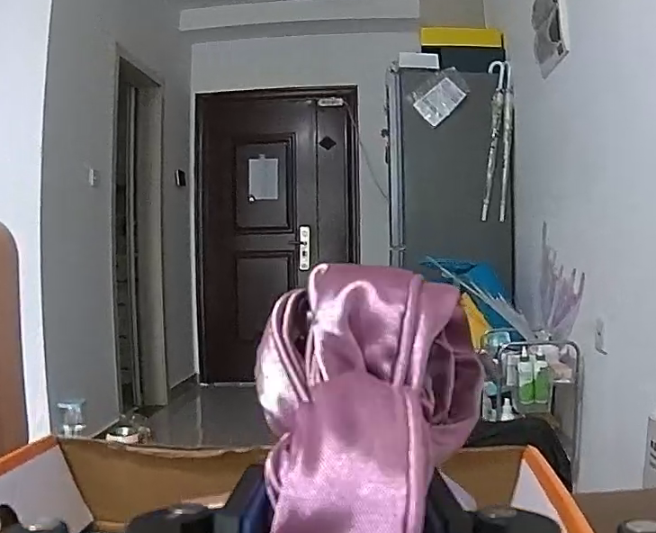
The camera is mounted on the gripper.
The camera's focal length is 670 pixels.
### How do the surface at <73, 285> and the surface at <220, 402> compare, which is closer to the camera? Use a full sentence.
Out of the surface at <73, 285> and the surface at <220, 402>, closest to the camera is the surface at <73, 285>.

### Camera-to-surface at <529, 71> range? Use a full sentence.
From the lens, the surface at <529, 71> is about 8.2 ft away.

### Estimate depth: the surface at <18, 103>. Use a full sentence.
The estimated depth of the surface at <18, 103> from the camera is 8.5 ft.

### For the surface at <33, 253> and the surface at <544, 46>, which is farther from the camera? Use a full sentence.
Of the surface at <33, 253> and the surface at <544, 46>, the one farther from the camera is the surface at <33, 253>.

### What's the distance from my viewpoint to the surface at <127, 15>? Use a full sentence.
Relative to the camera, the surface at <127, 15> sits at a depth of 11.5 ft.

### Between the surface at <529, 71> and the surface at <33, 253>, what's the distance? Use a full sentence.
The actual distance between the surface at <529, 71> and the surface at <33, 253> is close to 7.0 ft.

### How far would I have to move to get from the surface at <127, 15> to the surface at <18, 103> in a straight line? Use a full sentence.
The distance from the surface at <127, 15> to the surface at <18, 103> is 3.9 ft.

